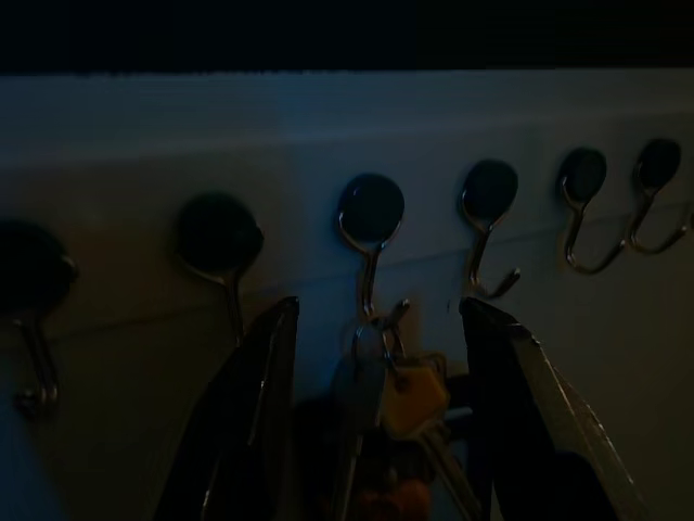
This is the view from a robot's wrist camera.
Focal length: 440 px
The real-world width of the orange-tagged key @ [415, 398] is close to 1.9 centimeters.
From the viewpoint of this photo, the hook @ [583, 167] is 15.6 centimeters away.
